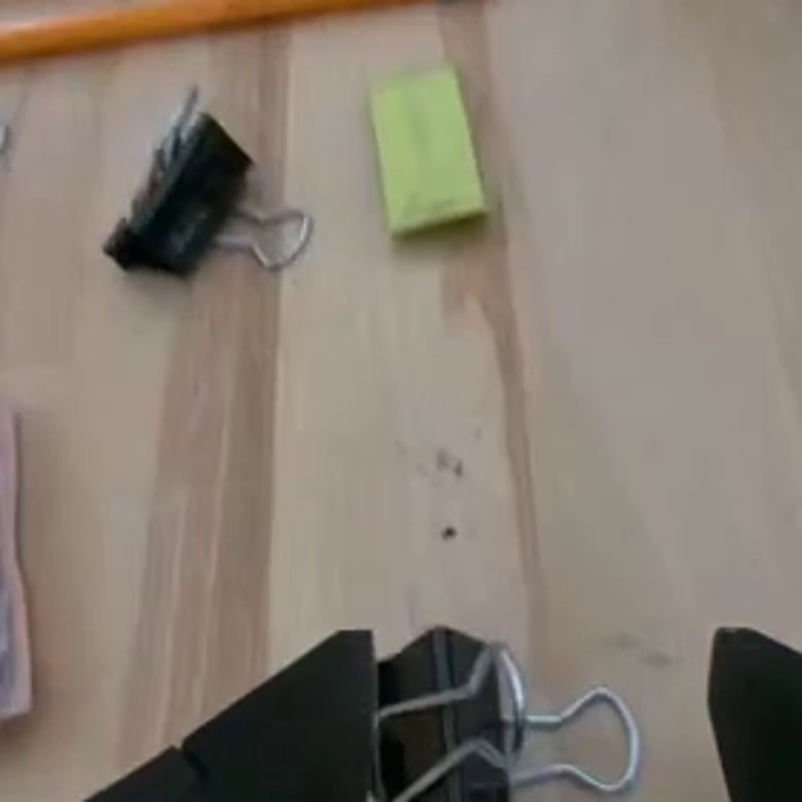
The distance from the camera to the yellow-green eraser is 7.4 inches.
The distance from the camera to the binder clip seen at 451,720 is 5.7 inches.
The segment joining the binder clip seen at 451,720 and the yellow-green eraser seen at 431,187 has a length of 4.2 inches.
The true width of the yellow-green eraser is 0.8 inches.
